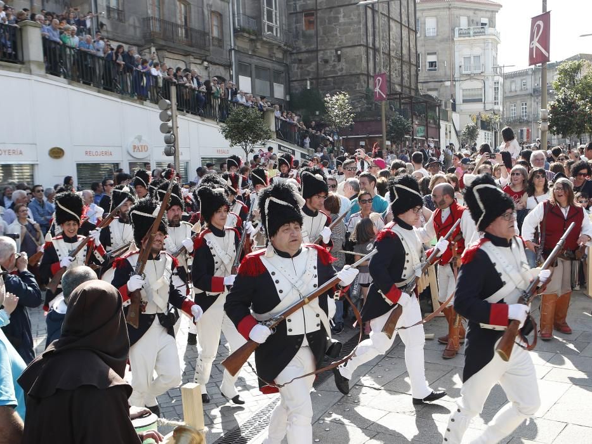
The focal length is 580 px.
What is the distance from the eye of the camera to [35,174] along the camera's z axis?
14664 mm

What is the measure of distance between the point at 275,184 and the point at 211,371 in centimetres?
318

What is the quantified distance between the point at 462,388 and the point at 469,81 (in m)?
68.6

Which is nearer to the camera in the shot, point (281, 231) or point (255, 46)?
point (281, 231)

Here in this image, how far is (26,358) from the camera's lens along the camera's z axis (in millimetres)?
4699

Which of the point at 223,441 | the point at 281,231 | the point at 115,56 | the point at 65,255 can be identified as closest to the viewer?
the point at 281,231

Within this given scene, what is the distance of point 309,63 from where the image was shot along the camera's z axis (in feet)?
118

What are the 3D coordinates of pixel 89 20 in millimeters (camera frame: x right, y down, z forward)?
(-7175, -7010, 20078)

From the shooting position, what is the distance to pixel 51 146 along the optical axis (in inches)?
594

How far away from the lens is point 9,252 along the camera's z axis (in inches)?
190

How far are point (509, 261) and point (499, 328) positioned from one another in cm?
48

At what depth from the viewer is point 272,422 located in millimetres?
4133

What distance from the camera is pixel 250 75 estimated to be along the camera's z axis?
31000 millimetres

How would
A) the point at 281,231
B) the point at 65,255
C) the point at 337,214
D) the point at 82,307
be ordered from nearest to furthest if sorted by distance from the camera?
the point at 82,307 → the point at 281,231 → the point at 65,255 → the point at 337,214

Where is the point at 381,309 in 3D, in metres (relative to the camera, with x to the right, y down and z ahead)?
(0.78, 0.81, 5.29)

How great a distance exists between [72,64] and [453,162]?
417 inches

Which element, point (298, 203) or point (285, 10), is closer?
point (298, 203)

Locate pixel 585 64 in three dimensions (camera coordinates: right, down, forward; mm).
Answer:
(14565, -7920, 28984)

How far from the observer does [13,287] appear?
4824 millimetres

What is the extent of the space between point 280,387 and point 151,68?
640 inches

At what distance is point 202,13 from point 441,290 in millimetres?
23379

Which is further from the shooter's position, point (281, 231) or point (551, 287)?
point (551, 287)

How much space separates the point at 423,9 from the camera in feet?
207
